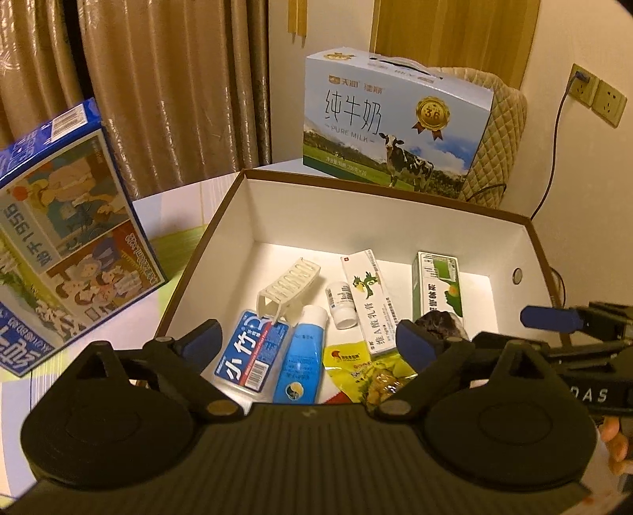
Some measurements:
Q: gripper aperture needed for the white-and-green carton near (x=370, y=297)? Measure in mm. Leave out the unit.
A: 34
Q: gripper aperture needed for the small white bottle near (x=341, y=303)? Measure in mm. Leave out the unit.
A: 27
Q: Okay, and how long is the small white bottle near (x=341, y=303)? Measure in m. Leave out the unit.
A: 0.053
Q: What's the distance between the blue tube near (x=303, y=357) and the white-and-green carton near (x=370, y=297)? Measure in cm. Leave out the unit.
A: 9.5
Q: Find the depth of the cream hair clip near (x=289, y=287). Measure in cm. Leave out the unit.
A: 29.5
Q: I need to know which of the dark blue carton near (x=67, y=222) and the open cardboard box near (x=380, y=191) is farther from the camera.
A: open cardboard box
